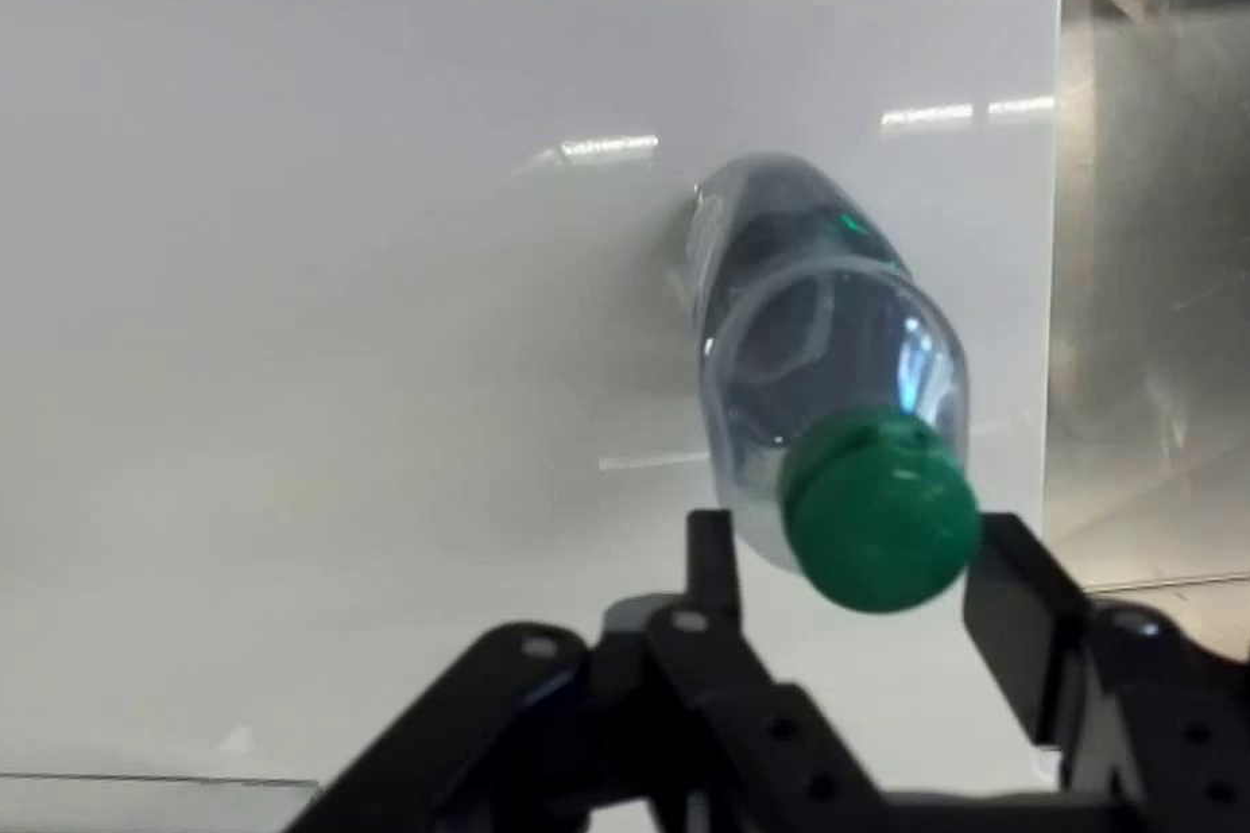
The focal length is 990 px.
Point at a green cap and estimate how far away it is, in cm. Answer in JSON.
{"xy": [882, 522], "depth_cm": 15.0}
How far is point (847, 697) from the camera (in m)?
0.43
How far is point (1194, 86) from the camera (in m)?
0.50
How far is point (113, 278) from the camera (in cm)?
35.6
